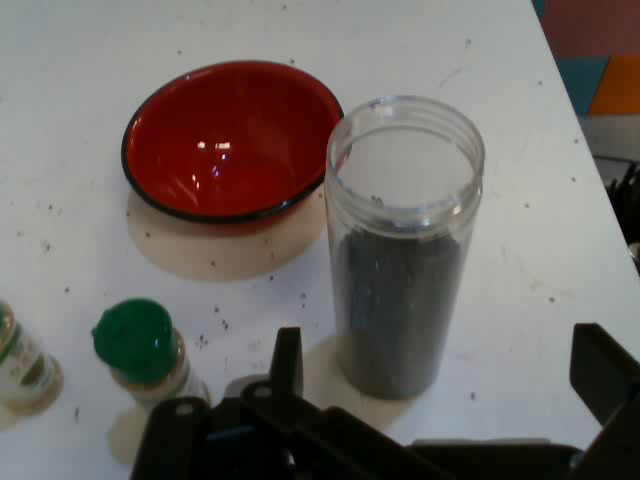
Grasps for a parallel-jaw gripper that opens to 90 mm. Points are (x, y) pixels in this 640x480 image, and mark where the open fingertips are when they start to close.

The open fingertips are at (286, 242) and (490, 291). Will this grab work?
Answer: No

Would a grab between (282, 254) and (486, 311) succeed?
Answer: No

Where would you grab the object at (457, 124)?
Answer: [[305, 191], [504, 201]]

